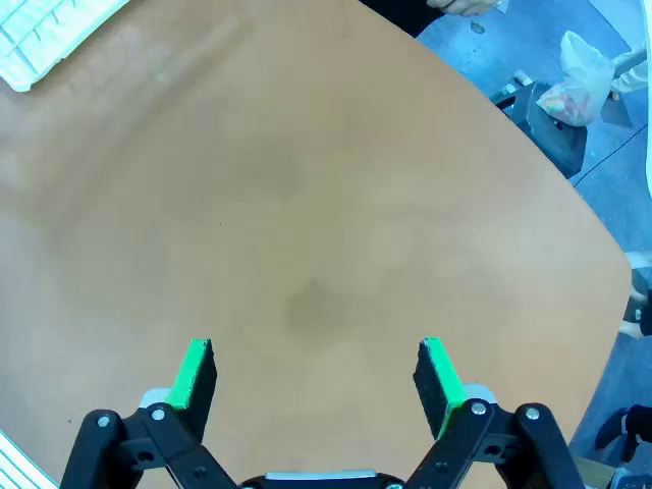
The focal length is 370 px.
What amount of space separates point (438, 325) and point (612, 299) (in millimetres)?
277

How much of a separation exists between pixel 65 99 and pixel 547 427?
429 mm

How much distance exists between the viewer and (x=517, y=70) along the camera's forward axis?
154.8 cm

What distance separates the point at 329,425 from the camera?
28.8cm

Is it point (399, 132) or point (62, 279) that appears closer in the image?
point (62, 279)

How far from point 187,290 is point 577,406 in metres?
0.442

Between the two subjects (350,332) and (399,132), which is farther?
(399,132)

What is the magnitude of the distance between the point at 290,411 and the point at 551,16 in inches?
106.96

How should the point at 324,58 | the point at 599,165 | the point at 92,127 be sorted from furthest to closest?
the point at 599,165
the point at 324,58
the point at 92,127

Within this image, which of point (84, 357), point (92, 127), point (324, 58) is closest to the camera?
point (84, 357)

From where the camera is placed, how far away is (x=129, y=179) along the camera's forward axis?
28.5cm

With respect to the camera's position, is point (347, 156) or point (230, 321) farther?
point (347, 156)

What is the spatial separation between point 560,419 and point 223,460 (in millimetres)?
362

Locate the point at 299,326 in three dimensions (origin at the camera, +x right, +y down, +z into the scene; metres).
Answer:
(-0.022, 0.060, 0.296)

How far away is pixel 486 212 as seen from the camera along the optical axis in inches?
13.72

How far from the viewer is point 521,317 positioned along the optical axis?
34.0cm

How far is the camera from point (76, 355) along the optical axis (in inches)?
10.01

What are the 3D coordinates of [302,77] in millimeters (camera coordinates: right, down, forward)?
(-23, -169, 331)

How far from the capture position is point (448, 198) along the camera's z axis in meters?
0.342

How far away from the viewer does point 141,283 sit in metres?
0.276

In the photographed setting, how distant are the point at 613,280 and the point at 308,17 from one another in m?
0.494

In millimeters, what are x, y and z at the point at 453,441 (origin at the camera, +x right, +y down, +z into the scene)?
(34, 50, 85)

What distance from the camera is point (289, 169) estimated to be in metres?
0.315
